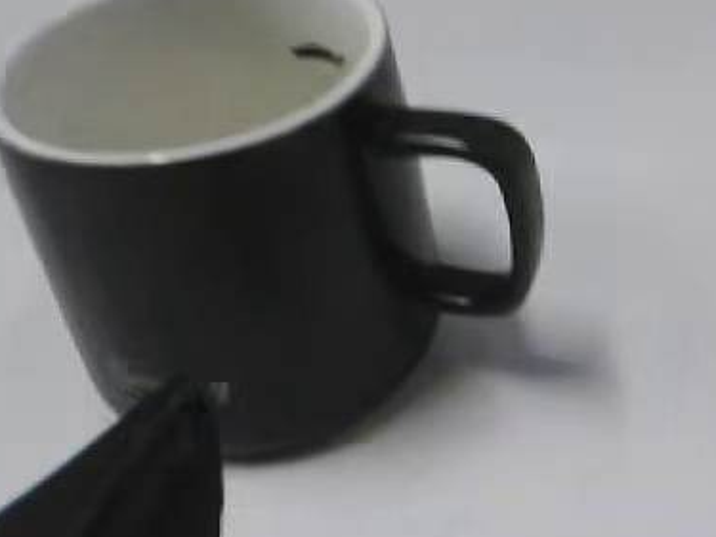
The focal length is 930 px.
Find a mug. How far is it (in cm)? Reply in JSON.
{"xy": [289, 253], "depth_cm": 18.1}
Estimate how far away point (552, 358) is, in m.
0.235
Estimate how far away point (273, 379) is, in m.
0.197
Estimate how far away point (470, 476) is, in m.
0.210
